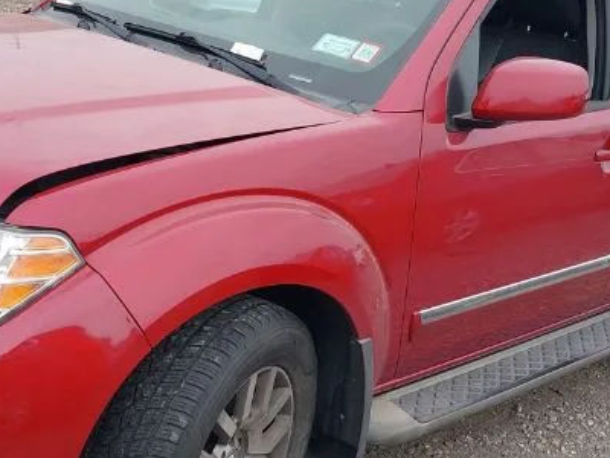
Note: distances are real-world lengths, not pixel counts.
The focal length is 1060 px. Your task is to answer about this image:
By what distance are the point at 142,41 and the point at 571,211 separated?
149 cm

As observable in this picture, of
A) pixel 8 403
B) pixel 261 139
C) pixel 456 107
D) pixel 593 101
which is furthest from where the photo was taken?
pixel 593 101

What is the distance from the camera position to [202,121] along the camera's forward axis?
2.54m

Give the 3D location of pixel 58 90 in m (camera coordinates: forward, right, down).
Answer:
(2.59, -0.61, -0.34)

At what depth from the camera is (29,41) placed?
3.05m

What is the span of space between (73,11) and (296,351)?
5.09ft

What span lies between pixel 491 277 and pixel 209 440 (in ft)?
3.79

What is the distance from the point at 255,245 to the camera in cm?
243

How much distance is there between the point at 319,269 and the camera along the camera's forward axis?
8.53 ft

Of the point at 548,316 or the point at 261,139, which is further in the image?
the point at 548,316

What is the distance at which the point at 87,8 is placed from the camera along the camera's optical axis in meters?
3.52

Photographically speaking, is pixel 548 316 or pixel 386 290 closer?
pixel 386 290

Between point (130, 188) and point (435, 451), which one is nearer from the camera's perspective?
point (130, 188)

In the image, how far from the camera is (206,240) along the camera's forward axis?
234 centimetres

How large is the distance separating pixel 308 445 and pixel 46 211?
1.20 meters

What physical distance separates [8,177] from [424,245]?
129cm

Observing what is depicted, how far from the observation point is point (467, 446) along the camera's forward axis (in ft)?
12.6

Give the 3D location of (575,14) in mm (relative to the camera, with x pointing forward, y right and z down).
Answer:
(3779, 952, -756)

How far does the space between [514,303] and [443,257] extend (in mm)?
500

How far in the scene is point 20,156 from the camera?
2209 mm

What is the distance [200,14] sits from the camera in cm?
334

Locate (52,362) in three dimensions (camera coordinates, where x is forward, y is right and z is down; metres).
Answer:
(2.11, -0.51, 0.27)

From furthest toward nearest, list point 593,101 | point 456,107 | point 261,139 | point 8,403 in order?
point 593,101, point 456,107, point 261,139, point 8,403
